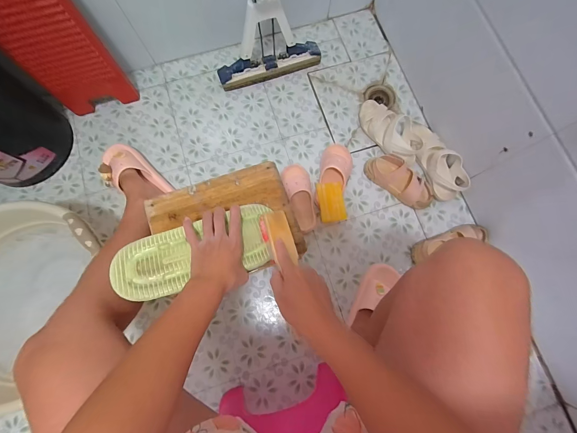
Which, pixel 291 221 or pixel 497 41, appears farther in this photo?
pixel 497 41

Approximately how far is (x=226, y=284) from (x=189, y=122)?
654mm

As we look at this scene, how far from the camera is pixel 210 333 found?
27.92 inches

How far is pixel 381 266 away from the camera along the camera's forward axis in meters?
0.722

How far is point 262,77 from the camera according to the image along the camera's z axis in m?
0.870

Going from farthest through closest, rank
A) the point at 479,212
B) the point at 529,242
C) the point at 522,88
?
the point at 479,212
the point at 529,242
the point at 522,88

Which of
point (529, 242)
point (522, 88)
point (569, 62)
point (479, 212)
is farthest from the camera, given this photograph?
point (479, 212)

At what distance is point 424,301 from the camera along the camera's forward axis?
343mm

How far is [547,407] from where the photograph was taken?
699 millimetres

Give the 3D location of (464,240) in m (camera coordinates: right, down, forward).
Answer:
(0.233, 0.031, 0.358)

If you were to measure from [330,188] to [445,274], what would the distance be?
0.442 meters

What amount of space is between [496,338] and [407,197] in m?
0.545

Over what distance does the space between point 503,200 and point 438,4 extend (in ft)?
1.818

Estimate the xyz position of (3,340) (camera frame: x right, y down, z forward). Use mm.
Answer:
(-665, 290, 628)

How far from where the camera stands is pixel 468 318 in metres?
0.309

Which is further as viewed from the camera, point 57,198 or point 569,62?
point 57,198

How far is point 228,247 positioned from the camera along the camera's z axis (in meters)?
0.414

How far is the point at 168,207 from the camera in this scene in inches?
20.61

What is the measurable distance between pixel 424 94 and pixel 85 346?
1053mm

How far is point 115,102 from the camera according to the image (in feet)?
2.868

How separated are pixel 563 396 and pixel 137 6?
1542mm

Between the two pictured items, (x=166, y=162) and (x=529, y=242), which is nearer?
(x=529, y=242)

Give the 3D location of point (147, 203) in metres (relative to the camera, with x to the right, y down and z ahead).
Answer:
(-0.276, -0.025, 0.526)
